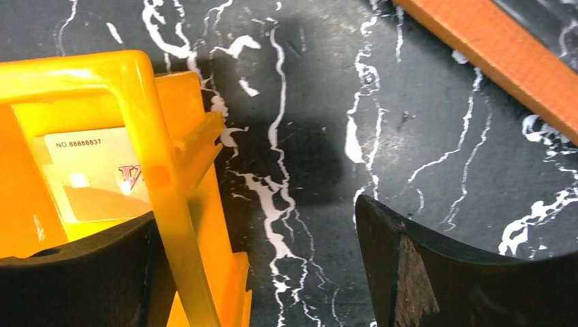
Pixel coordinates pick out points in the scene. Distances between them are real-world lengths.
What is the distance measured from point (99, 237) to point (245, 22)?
11.1 centimetres

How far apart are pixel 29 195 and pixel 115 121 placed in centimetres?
6.2

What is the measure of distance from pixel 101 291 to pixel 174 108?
6.6cm

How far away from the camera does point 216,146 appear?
0.139 meters

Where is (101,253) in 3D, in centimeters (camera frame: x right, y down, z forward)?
(-4.8, 2.2, 7.5)

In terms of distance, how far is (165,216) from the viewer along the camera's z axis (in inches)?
3.53

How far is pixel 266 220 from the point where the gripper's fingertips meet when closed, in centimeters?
3.7

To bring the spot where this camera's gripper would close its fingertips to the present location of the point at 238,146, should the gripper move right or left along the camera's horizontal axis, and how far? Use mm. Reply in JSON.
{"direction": "left", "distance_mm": 21}

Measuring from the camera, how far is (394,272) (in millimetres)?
97

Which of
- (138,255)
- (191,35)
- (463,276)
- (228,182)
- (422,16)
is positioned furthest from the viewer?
(228,182)

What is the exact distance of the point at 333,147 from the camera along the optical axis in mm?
165

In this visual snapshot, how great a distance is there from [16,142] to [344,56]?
175mm

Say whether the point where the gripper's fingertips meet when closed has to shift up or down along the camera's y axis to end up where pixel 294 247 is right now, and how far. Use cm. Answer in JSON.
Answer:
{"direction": "down", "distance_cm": 3.4}

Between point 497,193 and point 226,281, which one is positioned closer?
point 226,281

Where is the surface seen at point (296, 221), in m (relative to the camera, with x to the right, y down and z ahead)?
(0.004, 0.034, 0.182)

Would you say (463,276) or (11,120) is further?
(11,120)

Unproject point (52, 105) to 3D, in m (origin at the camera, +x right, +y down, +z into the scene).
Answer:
(-0.123, -0.032, 0.152)

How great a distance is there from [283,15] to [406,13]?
0.059 meters

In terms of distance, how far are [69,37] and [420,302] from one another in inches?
7.32

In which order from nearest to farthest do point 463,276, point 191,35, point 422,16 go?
point 463,276
point 422,16
point 191,35

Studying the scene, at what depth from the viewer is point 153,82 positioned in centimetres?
7.8

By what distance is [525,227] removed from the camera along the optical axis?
18.6 centimetres

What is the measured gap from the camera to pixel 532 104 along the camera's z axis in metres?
0.135

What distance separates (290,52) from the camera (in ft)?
0.482

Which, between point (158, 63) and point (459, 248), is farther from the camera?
point (158, 63)

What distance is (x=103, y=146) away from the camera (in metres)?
0.156

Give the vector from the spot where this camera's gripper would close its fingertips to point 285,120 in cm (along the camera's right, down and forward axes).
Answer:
(0.6, -4.3, 1.0)
